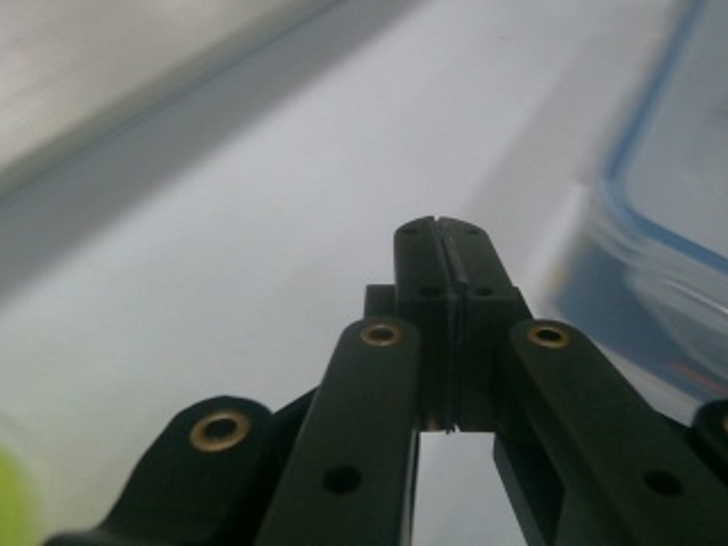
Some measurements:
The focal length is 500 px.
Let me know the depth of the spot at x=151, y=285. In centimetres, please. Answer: Approximately 19.0 cm
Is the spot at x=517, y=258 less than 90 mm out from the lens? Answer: No
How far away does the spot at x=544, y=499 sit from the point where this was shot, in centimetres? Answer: Approximately 6.4 cm
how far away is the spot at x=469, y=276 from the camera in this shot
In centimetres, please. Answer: Approximately 9.0 cm
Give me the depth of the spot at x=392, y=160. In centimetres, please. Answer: Approximately 22.8 cm
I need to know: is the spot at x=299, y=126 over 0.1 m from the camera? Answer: Yes
